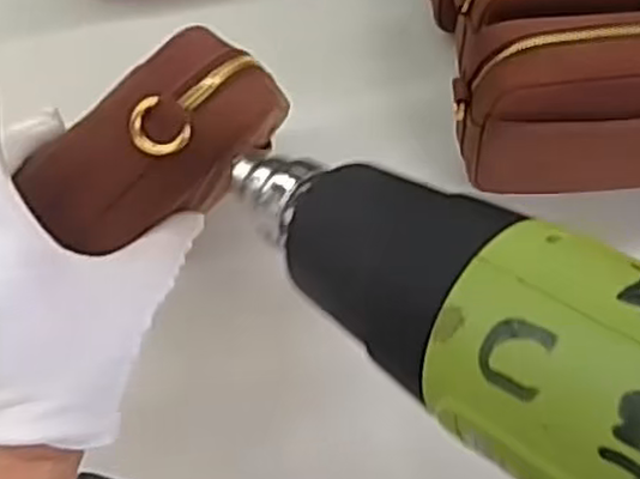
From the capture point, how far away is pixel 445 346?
227mm

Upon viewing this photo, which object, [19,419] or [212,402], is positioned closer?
[19,419]

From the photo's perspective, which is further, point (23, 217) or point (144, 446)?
point (144, 446)

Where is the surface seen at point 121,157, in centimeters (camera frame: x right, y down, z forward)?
(-8.2, -3.5, 36.0)

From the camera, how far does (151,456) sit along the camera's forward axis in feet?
1.50

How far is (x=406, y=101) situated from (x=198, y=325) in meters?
0.23

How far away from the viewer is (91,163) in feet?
1.18

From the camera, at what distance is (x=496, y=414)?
0.707 ft

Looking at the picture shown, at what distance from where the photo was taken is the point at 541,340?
20.8 centimetres

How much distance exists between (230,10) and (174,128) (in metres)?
0.32

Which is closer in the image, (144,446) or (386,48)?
(144,446)

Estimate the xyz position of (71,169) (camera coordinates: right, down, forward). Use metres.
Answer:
(-0.102, -0.030, 0.361)

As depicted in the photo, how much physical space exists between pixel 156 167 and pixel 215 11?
0.32 m

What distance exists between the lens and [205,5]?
65.1 cm

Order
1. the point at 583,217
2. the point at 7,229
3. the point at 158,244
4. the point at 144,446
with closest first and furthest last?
the point at 7,229, the point at 158,244, the point at 144,446, the point at 583,217

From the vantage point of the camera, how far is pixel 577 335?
0.20m

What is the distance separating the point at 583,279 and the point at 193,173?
7.89 inches

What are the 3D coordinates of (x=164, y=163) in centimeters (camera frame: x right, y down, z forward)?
(-6.4, -3.3, 36.1)

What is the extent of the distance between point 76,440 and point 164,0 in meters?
0.41

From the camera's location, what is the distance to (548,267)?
0.718 feet

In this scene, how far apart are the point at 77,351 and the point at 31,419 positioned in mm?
30

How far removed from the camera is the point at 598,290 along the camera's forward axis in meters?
0.21

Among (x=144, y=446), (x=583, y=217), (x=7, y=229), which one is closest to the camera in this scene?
(x=7, y=229)
